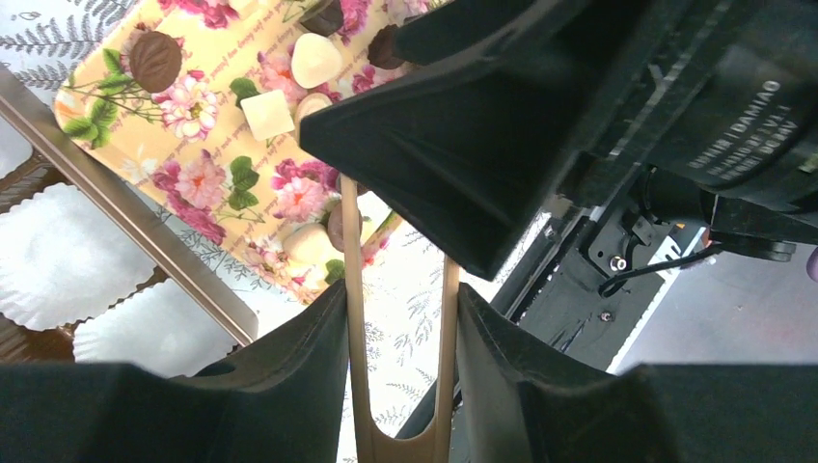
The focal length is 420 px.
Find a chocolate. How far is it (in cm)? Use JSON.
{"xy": [154, 55], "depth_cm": 24.6}
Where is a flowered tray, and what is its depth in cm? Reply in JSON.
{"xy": [245, 187], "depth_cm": 28.5}
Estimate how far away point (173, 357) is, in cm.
28.4
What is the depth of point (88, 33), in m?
0.249
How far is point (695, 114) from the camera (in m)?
0.113
